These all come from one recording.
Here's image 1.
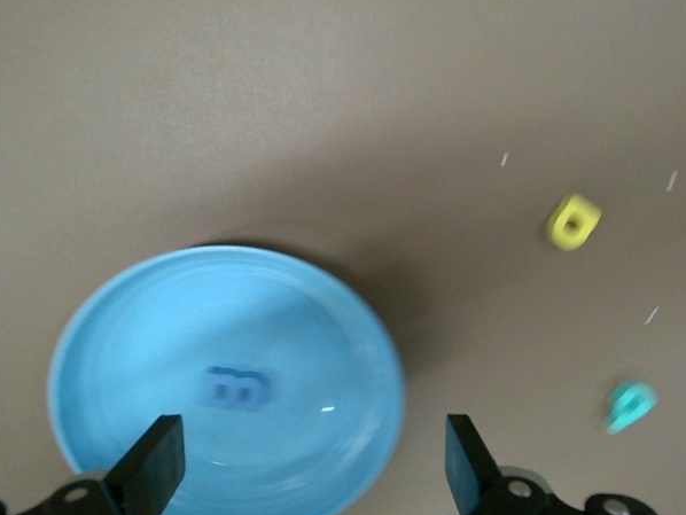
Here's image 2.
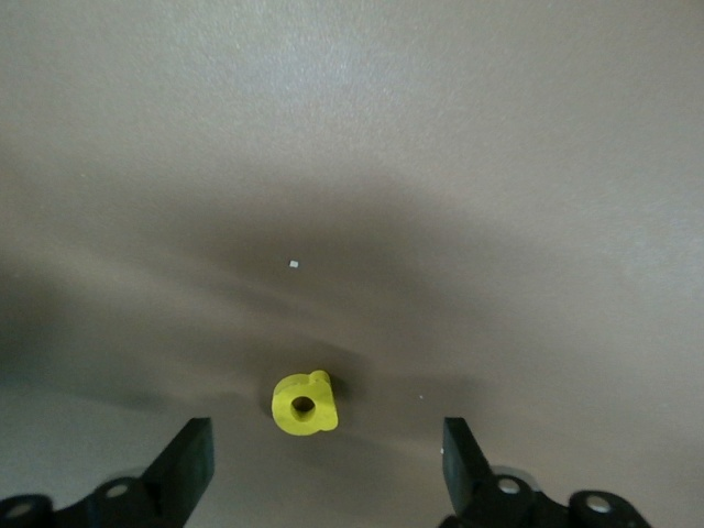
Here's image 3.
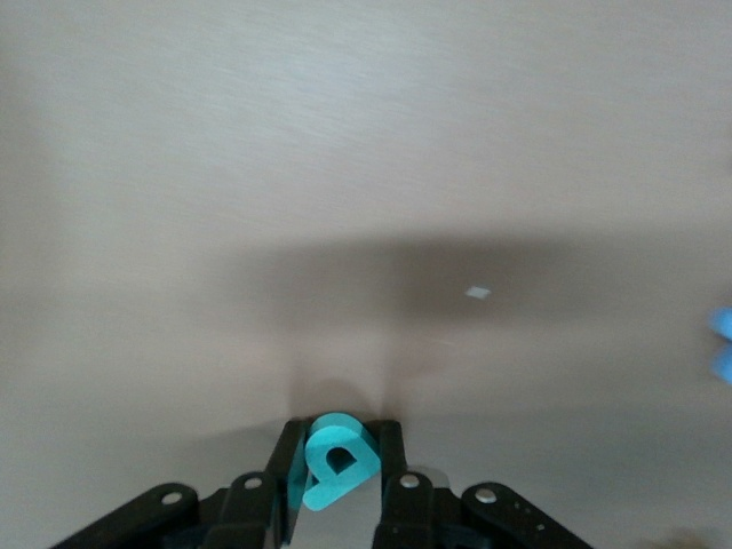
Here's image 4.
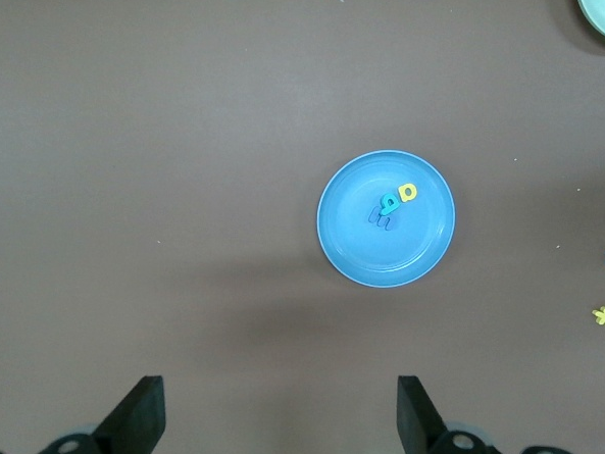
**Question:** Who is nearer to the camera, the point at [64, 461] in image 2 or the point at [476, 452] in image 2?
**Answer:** The point at [476, 452] in image 2, it seems.

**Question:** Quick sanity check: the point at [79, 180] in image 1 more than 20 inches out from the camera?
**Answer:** No.

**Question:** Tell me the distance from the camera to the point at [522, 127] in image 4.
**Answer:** 22 inches.

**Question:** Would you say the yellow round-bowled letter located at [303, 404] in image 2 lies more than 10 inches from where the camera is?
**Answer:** No.

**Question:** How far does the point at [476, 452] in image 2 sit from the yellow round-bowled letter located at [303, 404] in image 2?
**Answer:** Roughly 3 inches in a straight line.

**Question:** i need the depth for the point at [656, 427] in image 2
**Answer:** 8 inches from the camera.

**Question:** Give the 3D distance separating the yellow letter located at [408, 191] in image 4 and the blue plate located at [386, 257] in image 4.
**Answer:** Somewhere around 4 inches.

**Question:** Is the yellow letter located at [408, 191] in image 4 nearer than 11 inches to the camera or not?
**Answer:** No.

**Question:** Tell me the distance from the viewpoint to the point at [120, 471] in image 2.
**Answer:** The point at [120, 471] in image 2 sits about 7 inches away.

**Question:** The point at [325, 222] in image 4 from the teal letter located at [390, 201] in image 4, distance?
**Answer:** That's roughly 4 inches.

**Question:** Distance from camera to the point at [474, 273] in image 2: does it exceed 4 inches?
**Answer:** Yes.

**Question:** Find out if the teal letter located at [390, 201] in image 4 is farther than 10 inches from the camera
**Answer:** Yes.

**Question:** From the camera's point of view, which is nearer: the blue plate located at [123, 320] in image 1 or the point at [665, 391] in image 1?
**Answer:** Going with the blue plate located at [123, 320] in image 1.

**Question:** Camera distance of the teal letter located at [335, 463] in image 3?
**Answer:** Maybe 6 inches.

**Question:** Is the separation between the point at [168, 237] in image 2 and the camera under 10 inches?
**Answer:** Yes.

